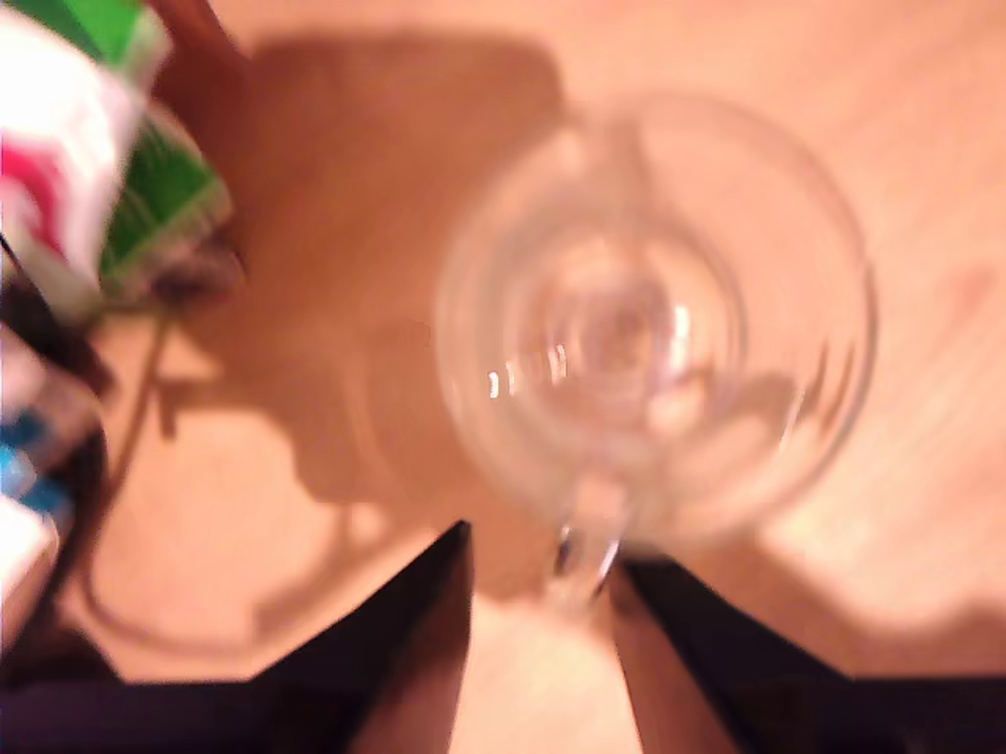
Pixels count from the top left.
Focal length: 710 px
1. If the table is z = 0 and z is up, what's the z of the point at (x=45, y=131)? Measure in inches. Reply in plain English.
Measured up from the table, the point at (x=45, y=131) is at 2.9 inches.
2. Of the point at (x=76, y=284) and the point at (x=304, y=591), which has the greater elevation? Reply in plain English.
The one that's higher is the point at (x=76, y=284).
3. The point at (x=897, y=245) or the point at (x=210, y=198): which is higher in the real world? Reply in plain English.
The one that's higher is the point at (x=210, y=198).
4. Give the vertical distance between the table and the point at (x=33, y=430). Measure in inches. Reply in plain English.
Relative to the table, the height of the point at (x=33, y=430) is 1.7 inches.
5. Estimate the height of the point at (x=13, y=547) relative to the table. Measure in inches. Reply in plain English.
The point at (x=13, y=547) is 1.3 inches above the table.
